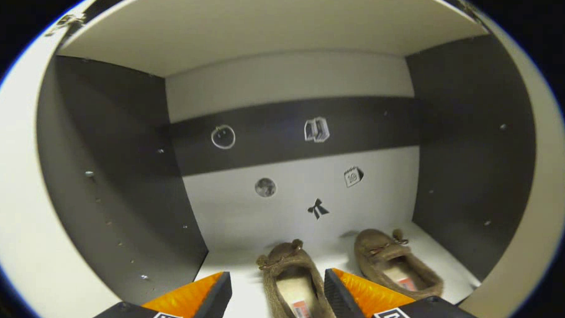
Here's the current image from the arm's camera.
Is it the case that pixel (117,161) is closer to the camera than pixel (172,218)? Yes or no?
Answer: Yes.
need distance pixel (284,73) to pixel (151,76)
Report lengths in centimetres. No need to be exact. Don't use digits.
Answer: Twenty-four centimetres.
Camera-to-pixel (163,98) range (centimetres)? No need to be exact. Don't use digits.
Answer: Thirty centimetres.
